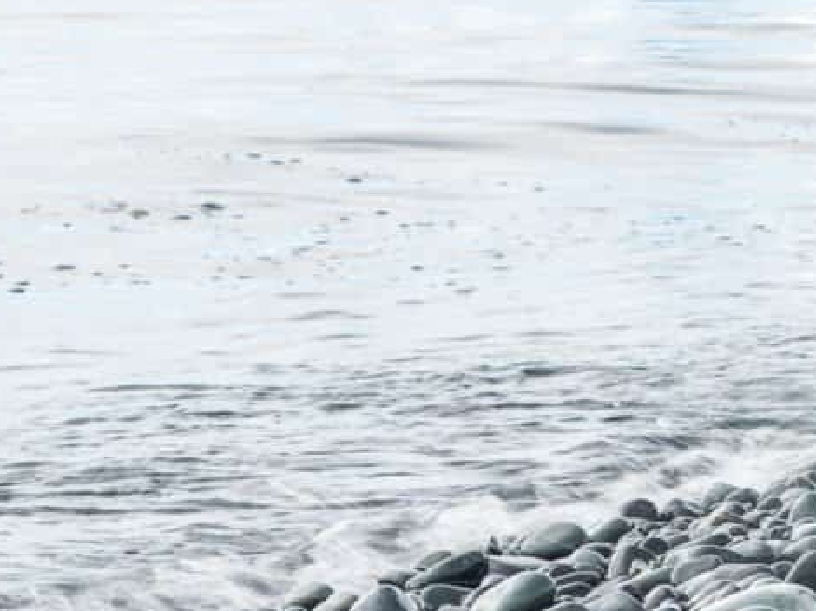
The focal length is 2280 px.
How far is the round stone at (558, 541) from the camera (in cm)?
610.9
